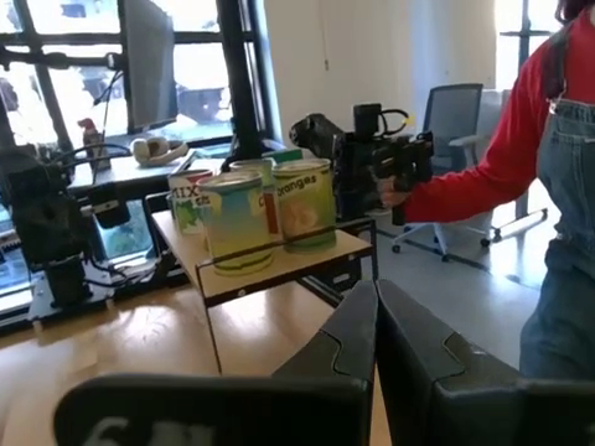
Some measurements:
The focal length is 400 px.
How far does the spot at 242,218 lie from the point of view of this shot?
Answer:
~0.419 metres
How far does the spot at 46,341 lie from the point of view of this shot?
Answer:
~0.653 metres
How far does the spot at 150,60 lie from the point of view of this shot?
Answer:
~1.125 metres
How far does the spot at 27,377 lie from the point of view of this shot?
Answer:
~0.568 metres
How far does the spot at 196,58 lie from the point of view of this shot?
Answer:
~2.982 metres
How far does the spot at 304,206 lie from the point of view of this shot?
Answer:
~0.450 metres
